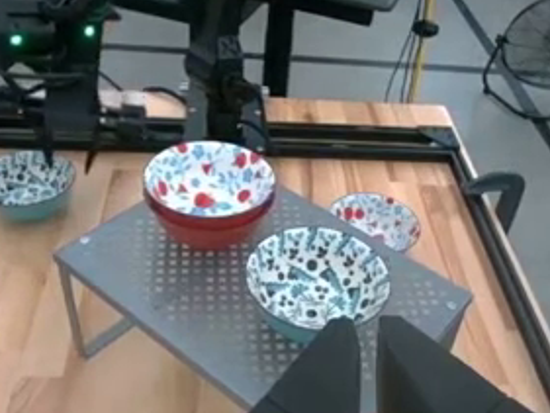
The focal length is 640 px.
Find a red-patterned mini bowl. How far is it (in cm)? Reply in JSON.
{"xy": [208, 179], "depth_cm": 62.3}
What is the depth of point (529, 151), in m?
2.688
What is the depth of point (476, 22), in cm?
363.5
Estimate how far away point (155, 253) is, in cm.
59.4
